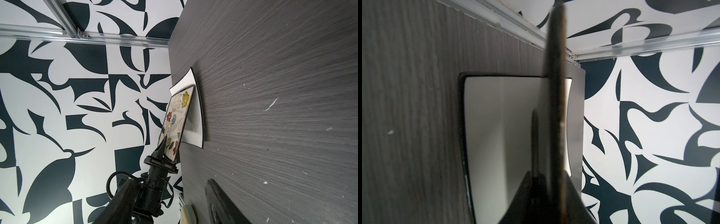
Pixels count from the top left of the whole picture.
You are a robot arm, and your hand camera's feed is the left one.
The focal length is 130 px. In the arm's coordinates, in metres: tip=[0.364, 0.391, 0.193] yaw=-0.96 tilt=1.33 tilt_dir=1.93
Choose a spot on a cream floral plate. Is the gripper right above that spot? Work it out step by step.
Cream floral plate: at (174, 119)
Spot straight below the gripper: (321, 153)
Gap right in the image ≈ -0.312 m
Gap up in the image ≈ -0.045 m, after correcting for the viewing angle (in raw pixels, the point is above the landing spot)
Image right, in the arm's axes = (cos(yaw), sin(yaw)) = (cos(-0.96), sin(-0.96)) = (0.574, -0.819)
Image up, in the arm's axes = (-sin(yaw), cos(yaw)) = (0.819, 0.574)
Move = gap right × image right + gap up × image up = -0.312 × (0.574, -0.819) + (-0.045) × (0.819, 0.574) = (-0.216, 0.230) m
Goal = tip + move = (0.364, 0.391) + (-0.216, 0.230) = (0.148, 0.621) m
Distance to move = √((-0.216)² + 0.230²) = 0.316 m
Lined up (within 0.02 m)? 0.316 ≥ 0.02, so no
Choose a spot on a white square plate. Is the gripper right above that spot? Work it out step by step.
White square plate: at (195, 116)
Spot straight below the gripper: (321, 153)
Gap right in the image ≈ -0.257 m
Gap up in the image ≈ -0.022 m, after correcting for the viewing angle (in raw pixels, the point is above the landing spot)
Image right, in the arm's axes = (cos(yaw), sin(yaw)) = (cos(-0.96), sin(-0.96)) = (0.574, -0.819)
Image up, in the arm's axes = (-sin(yaw), cos(yaw)) = (0.819, 0.574)
Move = gap right × image right + gap up × image up = -0.257 × (0.574, -0.819) + (-0.022) × (0.819, 0.574) = (-0.166, 0.198) m
Goal = tip + move = (0.364, 0.391) + (-0.166, 0.198) = (0.198, 0.589) m
Distance to move = √((-0.166)² + 0.198²) = 0.258 m
Lined up (within 0.02 m)? 0.258 ≥ 0.02, so no
